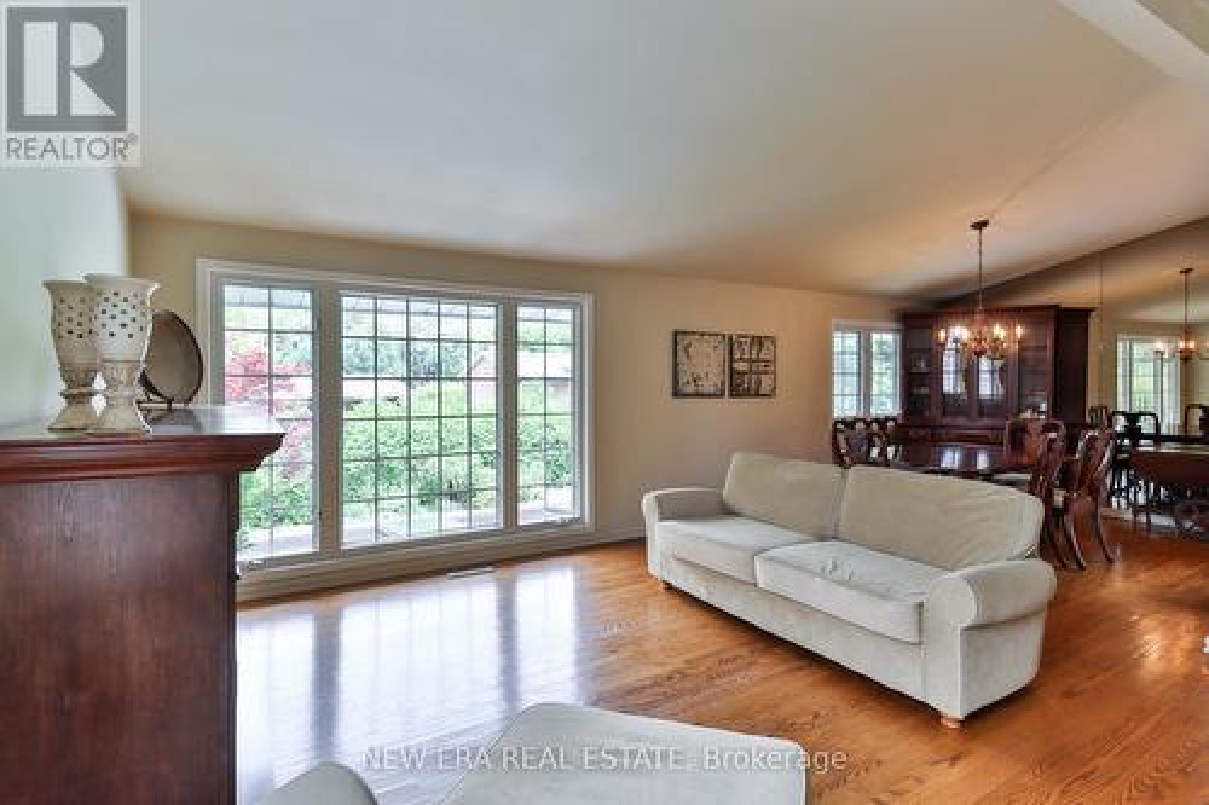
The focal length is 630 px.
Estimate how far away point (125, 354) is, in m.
1.172
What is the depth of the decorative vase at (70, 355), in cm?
119.3
